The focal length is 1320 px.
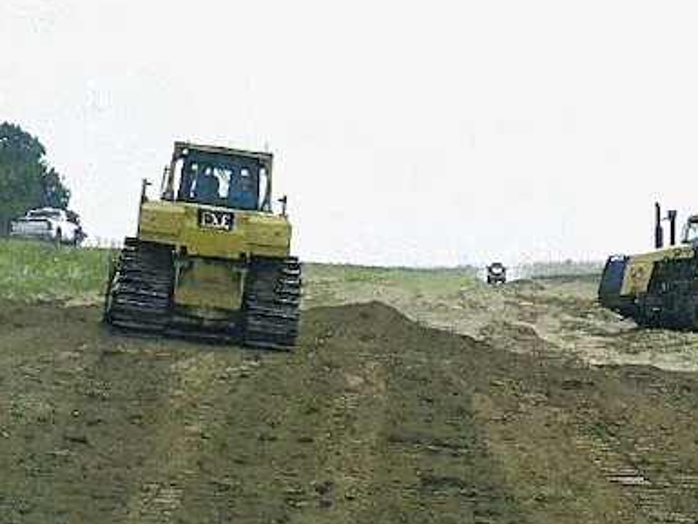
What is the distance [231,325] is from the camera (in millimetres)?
19518

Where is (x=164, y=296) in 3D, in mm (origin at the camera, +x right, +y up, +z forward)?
(-2661, -501, 19263)

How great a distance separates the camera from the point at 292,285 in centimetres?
1929

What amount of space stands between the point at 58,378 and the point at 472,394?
4.75m

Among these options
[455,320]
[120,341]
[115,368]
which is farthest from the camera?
[455,320]

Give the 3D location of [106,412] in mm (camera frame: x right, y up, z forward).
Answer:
(-2298, -1430, 12674)

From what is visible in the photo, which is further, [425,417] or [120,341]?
[120,341]

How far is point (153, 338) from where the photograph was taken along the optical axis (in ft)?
64.9

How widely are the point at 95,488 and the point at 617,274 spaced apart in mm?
23543

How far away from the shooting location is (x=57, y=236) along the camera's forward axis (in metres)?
57.0

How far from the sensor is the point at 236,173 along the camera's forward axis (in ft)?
69.1

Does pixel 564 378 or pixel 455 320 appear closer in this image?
pixel 564 378

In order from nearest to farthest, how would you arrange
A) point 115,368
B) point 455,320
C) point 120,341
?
point 115,368 → point 120,341 → point 455,320

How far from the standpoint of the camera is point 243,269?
62.8 feet

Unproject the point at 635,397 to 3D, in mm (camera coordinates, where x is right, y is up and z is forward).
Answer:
(3596, -1709, 16324)

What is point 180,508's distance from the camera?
8.80m

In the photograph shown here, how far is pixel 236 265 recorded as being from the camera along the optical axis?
19.2m

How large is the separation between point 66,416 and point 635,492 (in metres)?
5.28

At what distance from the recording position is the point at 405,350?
21.1 m

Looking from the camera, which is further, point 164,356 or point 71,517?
point 164,356

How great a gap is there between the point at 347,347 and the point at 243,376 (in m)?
5.16

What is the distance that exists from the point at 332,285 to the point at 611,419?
30.1 metres

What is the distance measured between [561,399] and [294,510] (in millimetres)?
7502
